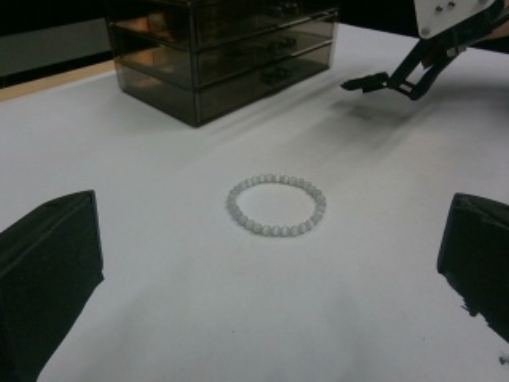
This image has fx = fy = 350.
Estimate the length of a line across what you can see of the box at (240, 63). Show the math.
Actual size ≈ 25.9 cm
Opposite edges: (116, 63), (330, 63)
Apparent size = 330 − 116 = 214 px
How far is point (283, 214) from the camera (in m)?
0.231
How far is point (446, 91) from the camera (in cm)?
39.6
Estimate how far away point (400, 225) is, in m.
0.222
